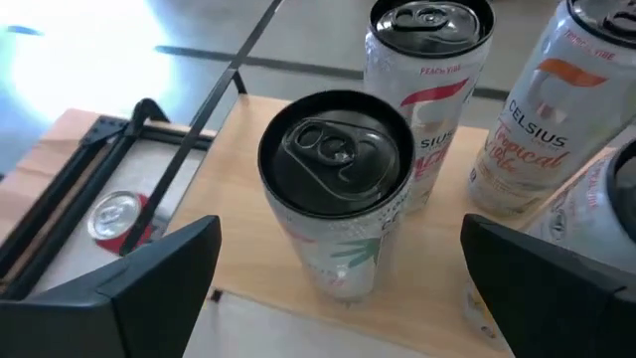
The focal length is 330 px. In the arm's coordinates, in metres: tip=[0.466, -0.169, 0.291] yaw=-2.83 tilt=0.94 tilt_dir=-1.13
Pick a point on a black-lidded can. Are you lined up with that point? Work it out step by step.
Black-lidded can: pixel (336, 194)
Spot straight below the gripper: (347, 233)
Error right in the picture ≈ -0.002 m
Error up in the picture ≈ 0.009 m
Picture right, in the arm's axes = (cos(yaw), sin(yaw)) = (cos(-2.83), sin(-2.83)) = (-0.952, -0.307)
Picture up, in the arm's axes = (-sin(yaw), cos(yaw)) = (0.307, -0.952)
Move = error right × picture right + error up × picture up = -0.002 × (-0.952, -0.307) + 0.009 × (0.307, -0.952) = (0.005, -0.008) m
New position = tip + move = (0.466, -0.169) + (0.005, -0.008) = (0.471, -0.177) m
Distance to move = √(0.005² + (-0.008)²) = 0.009 m
Lined up (within 0.02 m)? 0.009 < 0.02, so yes
